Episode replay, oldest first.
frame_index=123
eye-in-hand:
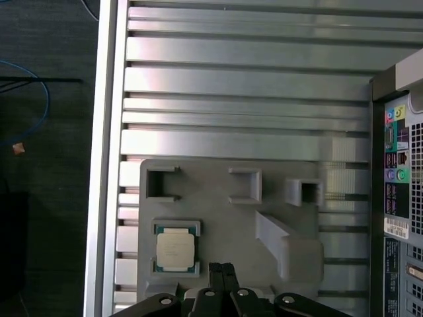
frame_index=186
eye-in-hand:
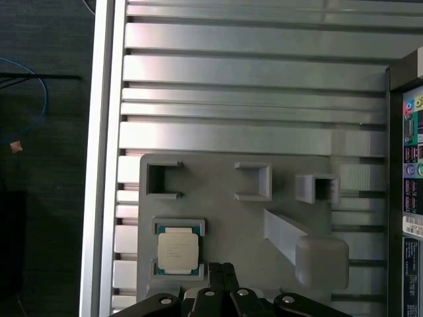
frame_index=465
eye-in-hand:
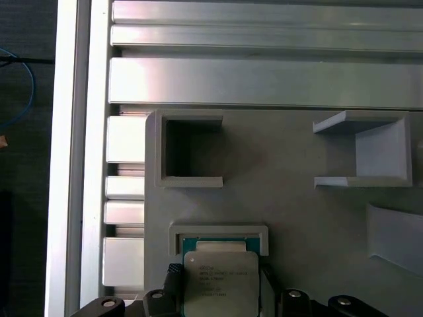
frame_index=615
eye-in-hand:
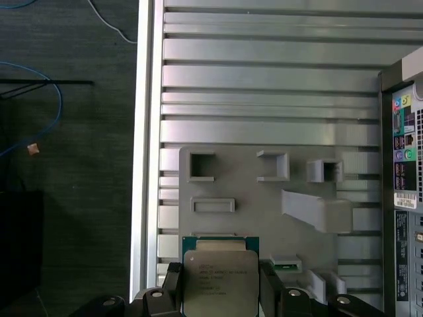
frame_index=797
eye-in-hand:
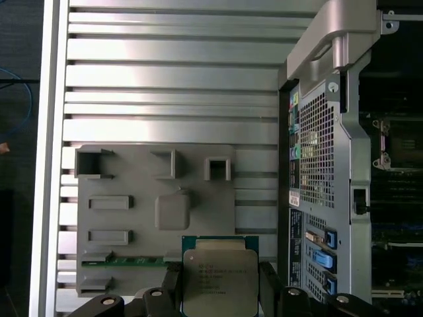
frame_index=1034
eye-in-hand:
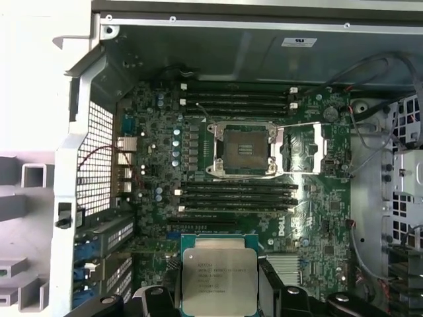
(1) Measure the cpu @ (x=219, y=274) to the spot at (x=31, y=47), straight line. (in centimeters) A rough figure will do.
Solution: 41 cm
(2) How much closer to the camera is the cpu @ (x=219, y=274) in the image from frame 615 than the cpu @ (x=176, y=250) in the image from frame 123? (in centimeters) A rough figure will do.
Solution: 16 cm
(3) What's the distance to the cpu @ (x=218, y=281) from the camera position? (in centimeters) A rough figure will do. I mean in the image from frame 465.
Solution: 14 cm
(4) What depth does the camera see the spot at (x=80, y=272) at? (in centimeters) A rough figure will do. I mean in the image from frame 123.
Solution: 114 cm
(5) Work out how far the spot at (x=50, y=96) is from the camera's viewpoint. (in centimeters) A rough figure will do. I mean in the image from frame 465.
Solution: 102 cm
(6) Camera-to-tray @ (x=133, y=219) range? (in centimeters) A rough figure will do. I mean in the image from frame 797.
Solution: 36 cm
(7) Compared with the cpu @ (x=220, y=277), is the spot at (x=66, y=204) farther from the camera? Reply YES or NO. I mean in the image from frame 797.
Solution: YES
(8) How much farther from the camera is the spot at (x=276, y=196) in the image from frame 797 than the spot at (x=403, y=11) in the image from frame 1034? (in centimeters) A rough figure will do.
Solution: 17 cm
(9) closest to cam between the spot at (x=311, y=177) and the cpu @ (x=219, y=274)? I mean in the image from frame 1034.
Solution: The cpu @ (x=219, y=274)
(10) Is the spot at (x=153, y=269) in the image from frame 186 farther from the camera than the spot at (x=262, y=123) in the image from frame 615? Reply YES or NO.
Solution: NO
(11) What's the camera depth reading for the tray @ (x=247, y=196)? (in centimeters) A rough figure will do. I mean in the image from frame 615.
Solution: 36 cm
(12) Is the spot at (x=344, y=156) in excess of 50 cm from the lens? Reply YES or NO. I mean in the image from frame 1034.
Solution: NO
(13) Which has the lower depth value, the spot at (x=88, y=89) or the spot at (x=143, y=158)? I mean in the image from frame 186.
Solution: The spot at (x=143, y=158)
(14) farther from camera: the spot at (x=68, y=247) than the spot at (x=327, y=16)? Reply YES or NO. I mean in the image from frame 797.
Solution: YES
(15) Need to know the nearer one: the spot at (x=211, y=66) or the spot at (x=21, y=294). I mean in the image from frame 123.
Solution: The spot at (x=211, y=66)
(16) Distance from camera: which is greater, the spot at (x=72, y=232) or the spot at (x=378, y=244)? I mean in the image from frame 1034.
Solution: The spot at (x=378, y=244)
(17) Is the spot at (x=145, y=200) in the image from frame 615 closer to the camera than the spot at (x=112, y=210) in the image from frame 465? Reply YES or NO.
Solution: NO
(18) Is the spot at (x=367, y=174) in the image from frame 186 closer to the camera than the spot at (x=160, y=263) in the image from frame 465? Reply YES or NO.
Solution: NO
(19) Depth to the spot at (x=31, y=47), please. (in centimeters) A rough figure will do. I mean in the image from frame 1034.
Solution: 37 cm
